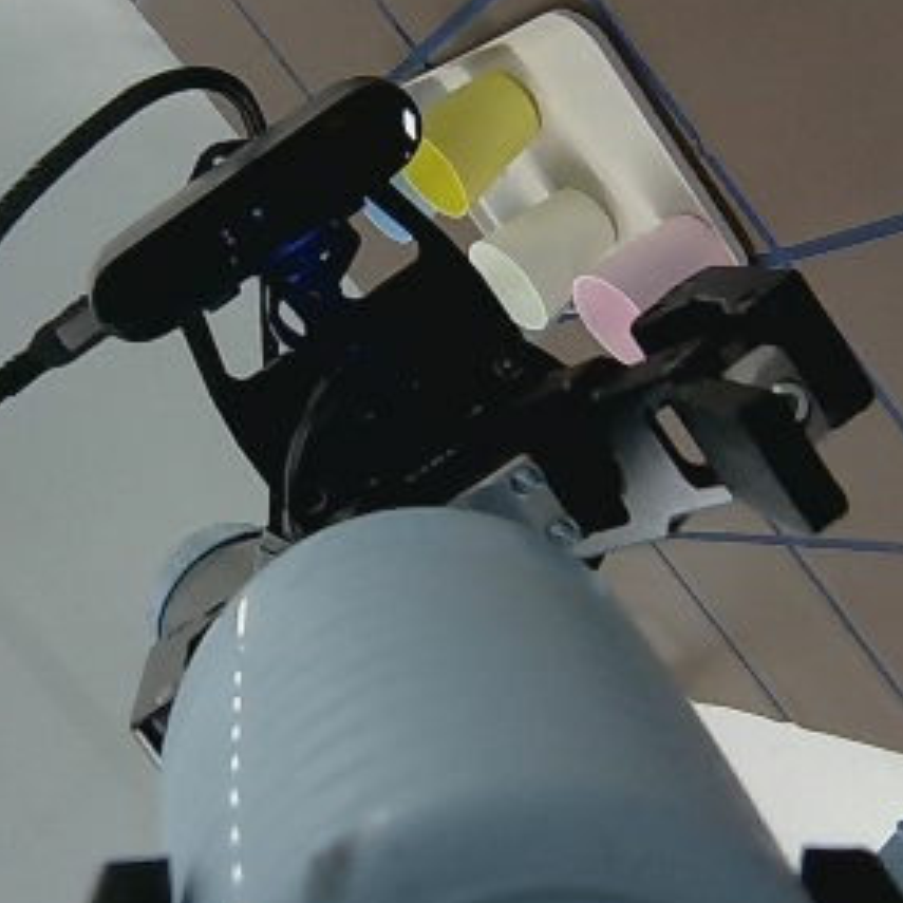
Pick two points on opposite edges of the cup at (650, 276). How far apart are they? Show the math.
Real span: about 10.1 cm
Opposite edges: (592, 335), (704, 223)
Apparent span = sqrt((704 - 592)^2 + (335 - 223)^2) = 158 px
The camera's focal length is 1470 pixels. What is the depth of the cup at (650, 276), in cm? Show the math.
Depth = focal length * real span / apparent span = 1470 * 10.1 / 158 = 94.0 cm
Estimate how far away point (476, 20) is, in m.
1.003
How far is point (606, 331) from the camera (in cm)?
96.5
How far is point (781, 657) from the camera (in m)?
1.349
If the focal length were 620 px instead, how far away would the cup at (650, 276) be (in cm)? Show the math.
Depth = focal length * real span / apparent span = 620 * 10.1 / 158 = 39.6 cm
